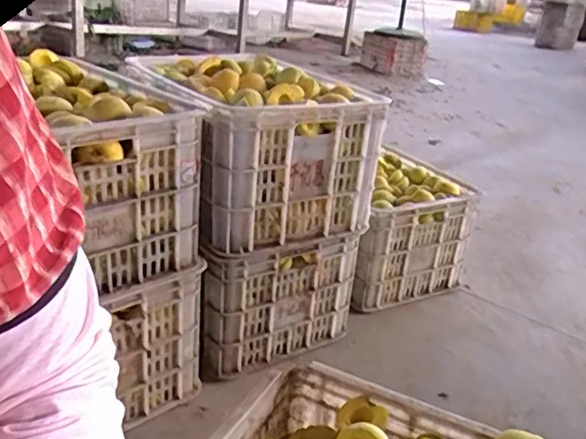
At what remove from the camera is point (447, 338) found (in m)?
1.314

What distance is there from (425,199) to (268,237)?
0.489 meters

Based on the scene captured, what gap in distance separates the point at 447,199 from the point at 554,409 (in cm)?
51.6

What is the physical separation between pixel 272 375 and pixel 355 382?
0.106m

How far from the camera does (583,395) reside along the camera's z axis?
1170 millimetres

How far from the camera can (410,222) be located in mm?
1345

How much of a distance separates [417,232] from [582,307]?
0.488 m

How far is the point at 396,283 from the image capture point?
139.2 cm

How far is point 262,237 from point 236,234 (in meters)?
0.056

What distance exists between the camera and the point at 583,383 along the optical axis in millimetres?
1210

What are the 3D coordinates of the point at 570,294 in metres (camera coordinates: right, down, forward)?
(0.735, 0.200, 1.523)

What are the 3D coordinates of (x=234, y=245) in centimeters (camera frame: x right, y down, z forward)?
(-10.3, 4.6, 101.0)

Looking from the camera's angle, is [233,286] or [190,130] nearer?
[190,130]

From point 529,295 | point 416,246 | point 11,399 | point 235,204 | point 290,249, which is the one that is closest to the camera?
point 11,399

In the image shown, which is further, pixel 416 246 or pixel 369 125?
pixel 416 246

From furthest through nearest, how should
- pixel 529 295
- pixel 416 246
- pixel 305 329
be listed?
pixel 529 295 > pixel 416 246 > pixel 305 329

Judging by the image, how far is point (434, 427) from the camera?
2.259 feet

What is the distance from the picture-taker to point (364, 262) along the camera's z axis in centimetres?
133.3

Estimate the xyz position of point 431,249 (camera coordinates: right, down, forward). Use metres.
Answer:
(0.341, 0.073, 1.418)

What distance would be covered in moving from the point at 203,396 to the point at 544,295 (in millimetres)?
947

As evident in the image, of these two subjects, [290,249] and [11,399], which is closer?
[11,399]

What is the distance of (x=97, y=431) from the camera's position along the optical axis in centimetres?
28.6

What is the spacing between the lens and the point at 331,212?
1.093 m
